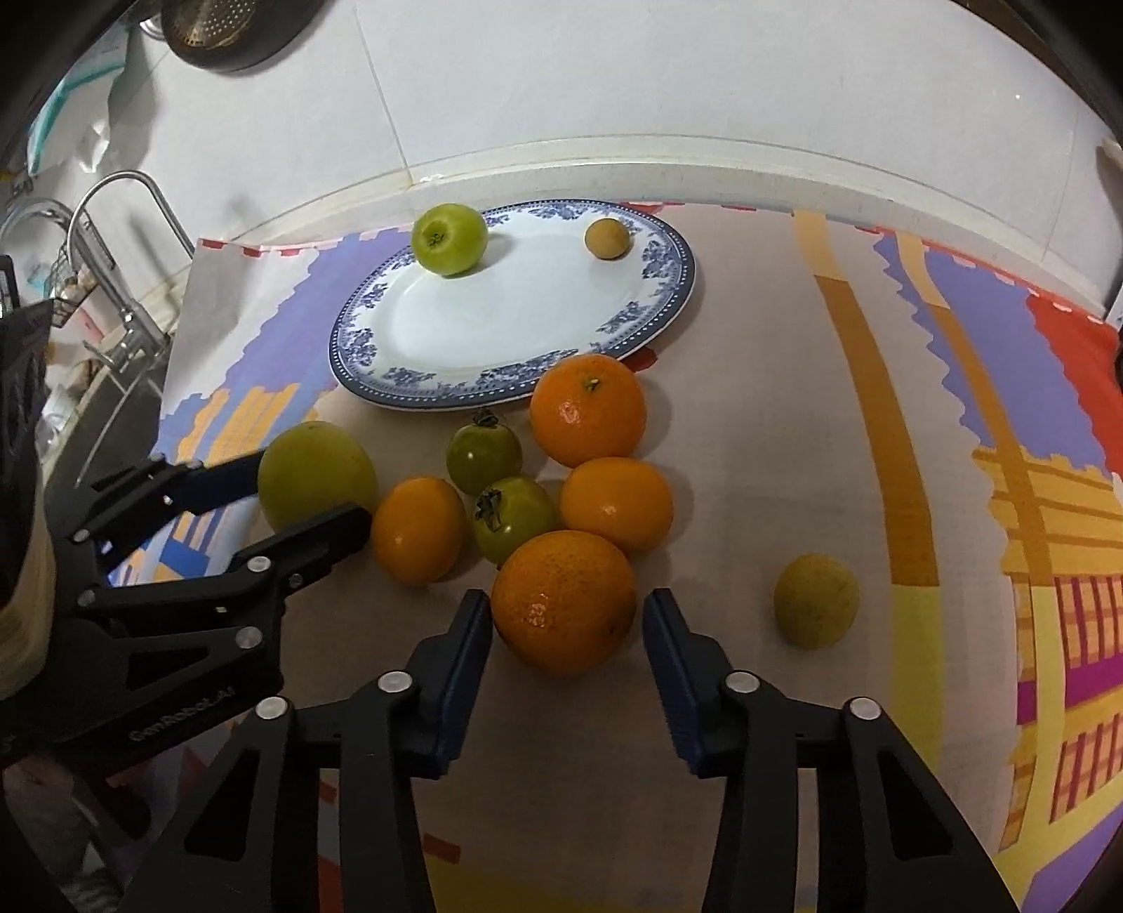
If they were matching objects, which would take up more pixels in this wrist-camera shot, the small yellow fruit at (816,594) or the green apple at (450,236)? Answer: the small yellow fruit
Starting at the camera, which would the arm touch after the shorter straight move, the green apple or the orange at (563,597)? Answer: the orange
To avoid crossing, the arm entering from the image's right edge should take which object, the small yellow fruit at (816,594) or the green apple? Answer: the small yellow fruit
To retreat from the small yellow fruit at (816,594), should a gripper at the image's centre head right or left in the picture? Answer: left
If rows were numbered upward starting from the bottom edge, which of the orange at (563,597) or the green apple would be in a lower-numbered row? Answer: the orange
If only a small patch of counter is free, is the small yellow fruit at (816,594) the better one to put there rather than the green apple? Answer: yes
